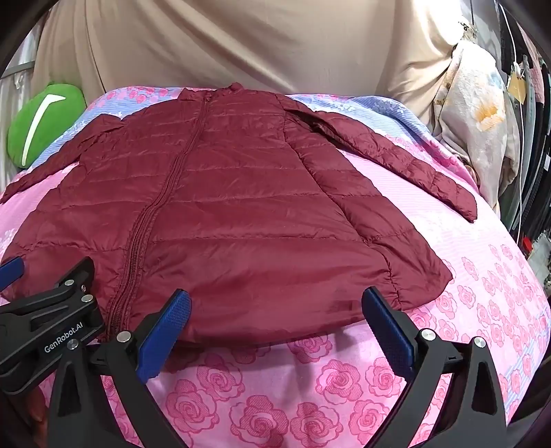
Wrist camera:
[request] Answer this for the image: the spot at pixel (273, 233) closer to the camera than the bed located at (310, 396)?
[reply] no
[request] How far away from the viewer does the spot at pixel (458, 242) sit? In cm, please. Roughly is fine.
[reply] 23 cm
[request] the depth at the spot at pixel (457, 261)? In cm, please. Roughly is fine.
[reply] 20 cm
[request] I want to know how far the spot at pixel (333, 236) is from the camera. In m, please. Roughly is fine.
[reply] 0.19 m
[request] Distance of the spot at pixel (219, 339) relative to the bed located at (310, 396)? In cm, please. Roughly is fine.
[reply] 6 cm
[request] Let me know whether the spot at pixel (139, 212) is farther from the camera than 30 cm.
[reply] no
